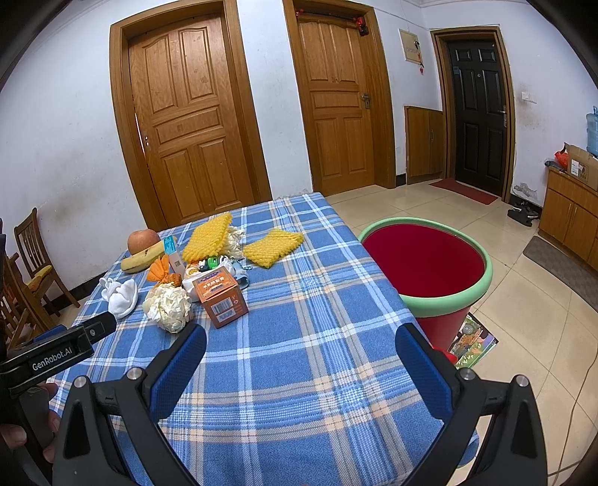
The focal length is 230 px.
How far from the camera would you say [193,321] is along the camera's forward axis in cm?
25.5

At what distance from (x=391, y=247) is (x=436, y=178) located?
2.682m

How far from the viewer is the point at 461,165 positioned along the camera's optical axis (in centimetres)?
218.4

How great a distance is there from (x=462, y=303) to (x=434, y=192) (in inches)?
89.60

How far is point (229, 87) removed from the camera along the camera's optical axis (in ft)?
4.455

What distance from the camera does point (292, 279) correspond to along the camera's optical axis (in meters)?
0.296

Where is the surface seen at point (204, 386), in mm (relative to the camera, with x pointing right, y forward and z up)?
(-90, 180, -119)

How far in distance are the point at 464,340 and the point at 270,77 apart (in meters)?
1.842

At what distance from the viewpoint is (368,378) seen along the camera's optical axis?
16.9 cm

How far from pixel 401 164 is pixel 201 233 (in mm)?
2400

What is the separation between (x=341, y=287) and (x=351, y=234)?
128mm

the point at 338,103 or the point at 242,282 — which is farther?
the point at 338,103

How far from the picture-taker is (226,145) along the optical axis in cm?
160.3

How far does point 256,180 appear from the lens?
5.379 ft

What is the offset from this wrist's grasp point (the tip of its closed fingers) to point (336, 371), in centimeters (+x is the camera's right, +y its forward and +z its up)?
(3.1, 5.2, -6.0)

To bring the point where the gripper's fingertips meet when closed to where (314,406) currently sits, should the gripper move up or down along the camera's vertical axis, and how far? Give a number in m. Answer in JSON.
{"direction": "down", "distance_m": 0.081}

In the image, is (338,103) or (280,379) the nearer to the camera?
(280,379)

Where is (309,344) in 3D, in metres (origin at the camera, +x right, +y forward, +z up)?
(0.010, 0.210, -0.081)

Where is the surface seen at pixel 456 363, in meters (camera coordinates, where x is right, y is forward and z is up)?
(0.361, 0.395, -0.237)

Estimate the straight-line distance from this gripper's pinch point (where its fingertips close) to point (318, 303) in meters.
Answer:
0.127

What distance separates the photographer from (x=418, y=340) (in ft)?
0.290

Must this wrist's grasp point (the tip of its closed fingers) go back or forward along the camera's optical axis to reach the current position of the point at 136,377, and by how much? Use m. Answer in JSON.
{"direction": "back", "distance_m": 0.070}

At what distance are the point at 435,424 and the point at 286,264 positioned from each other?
0.887ft

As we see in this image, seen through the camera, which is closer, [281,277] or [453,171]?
[281,277]

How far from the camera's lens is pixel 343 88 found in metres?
1.703

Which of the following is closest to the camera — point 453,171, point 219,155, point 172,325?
point 172,325

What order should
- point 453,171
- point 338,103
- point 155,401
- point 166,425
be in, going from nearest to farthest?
point 155,401 < point 166,425 < point 338,103 < point 453,171
